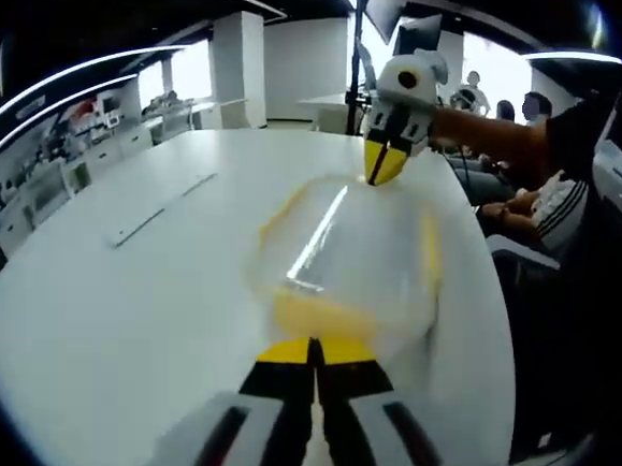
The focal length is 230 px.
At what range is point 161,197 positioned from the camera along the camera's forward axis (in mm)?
409

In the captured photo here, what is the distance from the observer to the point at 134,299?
0.679 feet

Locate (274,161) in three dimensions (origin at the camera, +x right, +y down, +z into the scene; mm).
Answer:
(-91, -177, 537)

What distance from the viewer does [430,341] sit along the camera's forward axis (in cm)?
18.0

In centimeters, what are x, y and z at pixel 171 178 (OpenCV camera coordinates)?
(-35.5, -13.8, 48.5)

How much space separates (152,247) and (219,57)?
486.8 cm

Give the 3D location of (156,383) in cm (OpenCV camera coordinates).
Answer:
(-14.2, 13.8, 13.5)

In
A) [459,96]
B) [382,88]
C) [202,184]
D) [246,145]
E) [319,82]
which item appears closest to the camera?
[382,88]

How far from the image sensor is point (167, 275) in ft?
0.796

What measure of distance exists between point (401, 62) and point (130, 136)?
2.597 metres

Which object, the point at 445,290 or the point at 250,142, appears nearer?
the point at 445,290

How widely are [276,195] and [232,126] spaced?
162.28 inches

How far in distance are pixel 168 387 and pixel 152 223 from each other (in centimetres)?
29.4

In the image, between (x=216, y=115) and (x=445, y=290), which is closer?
(x=445, y=290)

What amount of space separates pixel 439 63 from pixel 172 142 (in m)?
1.044

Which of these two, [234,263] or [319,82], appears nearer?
[234,263]

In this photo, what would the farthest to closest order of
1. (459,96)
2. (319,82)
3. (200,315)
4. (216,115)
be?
1. (319,82)
2. (216,115)
3. (459,96)
4. (200,315)

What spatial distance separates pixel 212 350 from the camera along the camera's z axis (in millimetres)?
174

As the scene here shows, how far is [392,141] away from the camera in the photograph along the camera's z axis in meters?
0.220

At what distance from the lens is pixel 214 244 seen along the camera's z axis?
0.291 meters

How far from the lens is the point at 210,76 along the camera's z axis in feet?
12.228

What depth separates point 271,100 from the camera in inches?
176.41

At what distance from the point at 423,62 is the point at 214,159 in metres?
0.564
